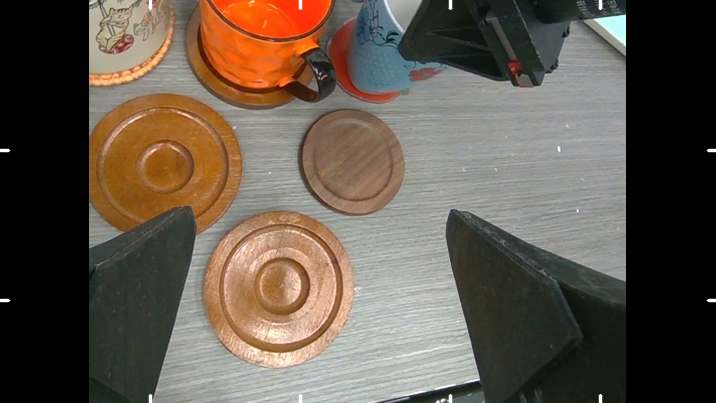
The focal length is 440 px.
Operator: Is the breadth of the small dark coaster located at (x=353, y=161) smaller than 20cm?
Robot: yes
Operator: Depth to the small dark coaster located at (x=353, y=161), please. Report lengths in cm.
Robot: about 35.7cm
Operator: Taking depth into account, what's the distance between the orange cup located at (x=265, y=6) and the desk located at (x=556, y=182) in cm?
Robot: about 31.3cm
